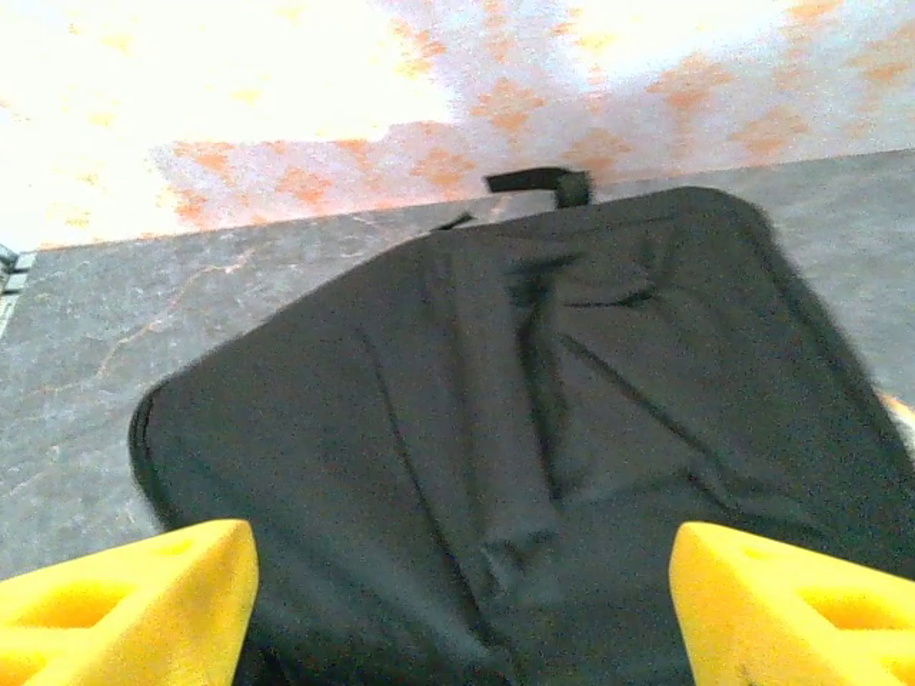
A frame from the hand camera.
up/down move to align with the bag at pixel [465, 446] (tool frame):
down 123 millimetres
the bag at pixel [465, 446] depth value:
320 millimetres
